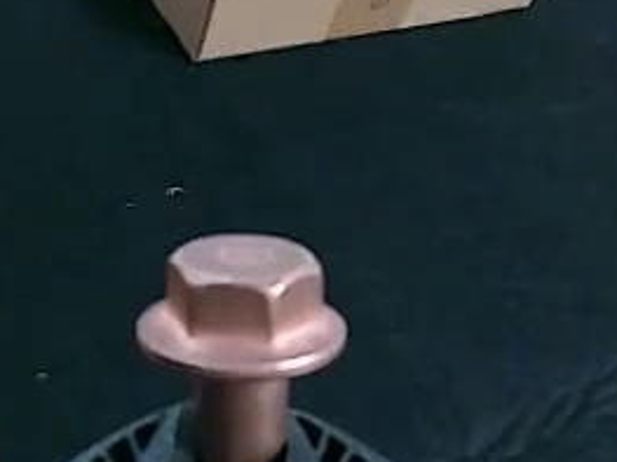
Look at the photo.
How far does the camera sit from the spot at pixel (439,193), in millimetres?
About 436 mm.
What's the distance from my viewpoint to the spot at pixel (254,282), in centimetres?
Approximately 11.5 cm.
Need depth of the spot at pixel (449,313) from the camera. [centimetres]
Roughly 38.6 cm.
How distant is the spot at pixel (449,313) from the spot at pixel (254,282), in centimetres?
About 27.8 cm.
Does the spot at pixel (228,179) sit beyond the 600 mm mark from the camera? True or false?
False.
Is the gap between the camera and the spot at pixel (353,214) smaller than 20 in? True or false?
True.
